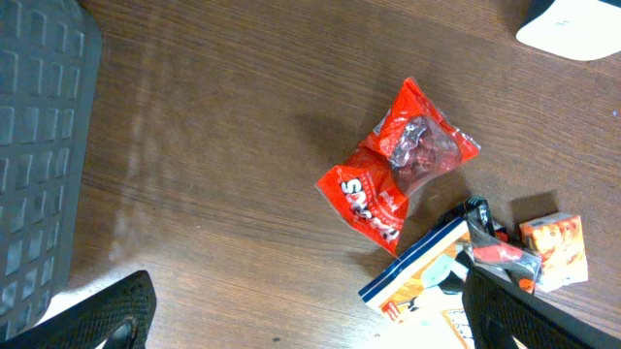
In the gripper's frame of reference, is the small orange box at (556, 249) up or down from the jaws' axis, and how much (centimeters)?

It's 14.3 cm down.

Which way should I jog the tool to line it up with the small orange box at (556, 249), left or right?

Right!

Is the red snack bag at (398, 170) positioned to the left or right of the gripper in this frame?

My answer: right.

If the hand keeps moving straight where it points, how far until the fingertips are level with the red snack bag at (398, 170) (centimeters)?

21.4 cm or so.

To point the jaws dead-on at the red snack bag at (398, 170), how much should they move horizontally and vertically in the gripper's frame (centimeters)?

Move the gripper 8.7 cm right and 6.2 cm down.

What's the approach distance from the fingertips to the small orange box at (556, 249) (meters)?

Around 0.191 m to go.

